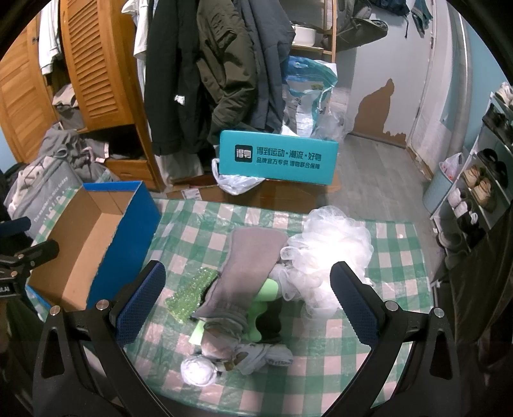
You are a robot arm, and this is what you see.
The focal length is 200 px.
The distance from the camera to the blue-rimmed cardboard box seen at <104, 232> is forty-one centimetres.
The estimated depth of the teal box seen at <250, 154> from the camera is fifty-six centimetres.
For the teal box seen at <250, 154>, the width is thirteen centimetres.
